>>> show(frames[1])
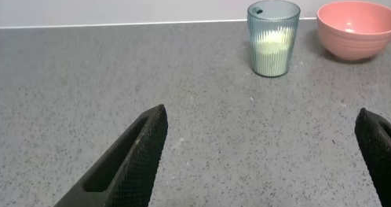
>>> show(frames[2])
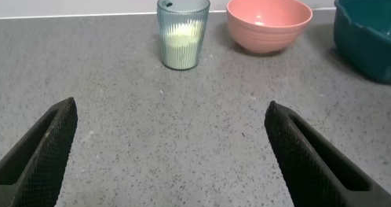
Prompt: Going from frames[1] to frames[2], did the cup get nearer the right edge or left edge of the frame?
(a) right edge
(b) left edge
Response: b

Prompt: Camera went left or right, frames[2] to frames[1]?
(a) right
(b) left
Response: b

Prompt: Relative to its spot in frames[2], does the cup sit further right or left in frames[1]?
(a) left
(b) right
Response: b

